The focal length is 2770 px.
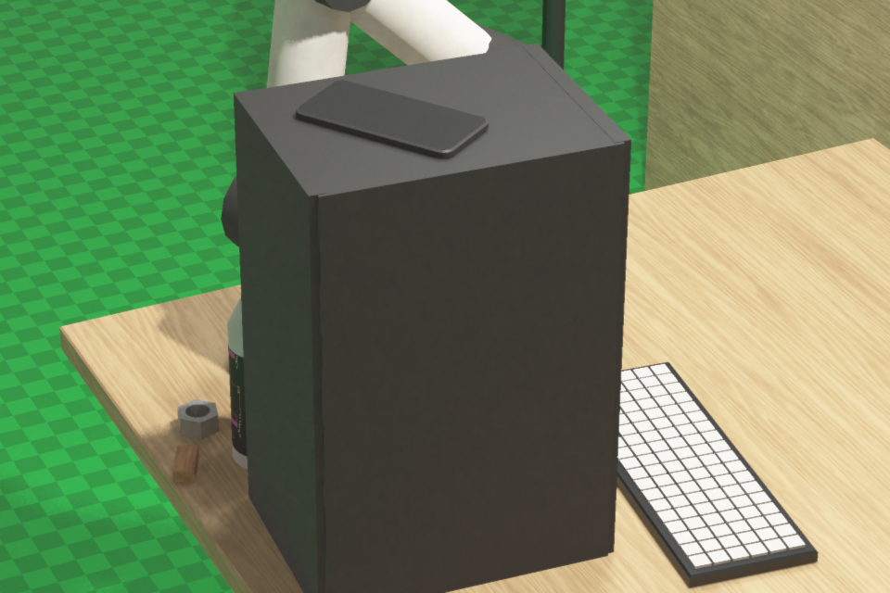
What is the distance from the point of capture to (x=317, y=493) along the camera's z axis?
2.441m

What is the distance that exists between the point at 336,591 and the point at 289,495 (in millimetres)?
100

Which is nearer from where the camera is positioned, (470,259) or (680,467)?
(470,259)

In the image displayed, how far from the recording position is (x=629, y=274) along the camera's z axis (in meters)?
3.057

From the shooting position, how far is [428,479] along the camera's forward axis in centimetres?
247.5

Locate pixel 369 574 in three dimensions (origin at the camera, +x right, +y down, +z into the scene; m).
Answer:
(-0.068, 0.252, 2.502)

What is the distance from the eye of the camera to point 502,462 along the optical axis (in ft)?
8.190

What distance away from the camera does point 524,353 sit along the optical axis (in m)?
2.447

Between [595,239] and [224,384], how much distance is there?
584mm

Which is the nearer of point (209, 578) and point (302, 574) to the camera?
point (302, 574)

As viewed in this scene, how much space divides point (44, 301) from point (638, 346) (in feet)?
4.978

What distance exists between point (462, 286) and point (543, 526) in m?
0.284

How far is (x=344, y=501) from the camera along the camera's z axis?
8.046 ft

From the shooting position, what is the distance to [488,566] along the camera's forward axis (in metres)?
2.549

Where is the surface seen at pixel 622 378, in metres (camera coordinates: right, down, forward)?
(0.182, 0.084, 2.837)

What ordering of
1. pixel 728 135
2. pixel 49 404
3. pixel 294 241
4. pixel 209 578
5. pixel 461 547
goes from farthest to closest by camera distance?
pixel 728 135 → pixel 49 404 → pixel 209 578 → pixel 461 547 → pixel 294 241

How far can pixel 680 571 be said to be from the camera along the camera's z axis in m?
2.564
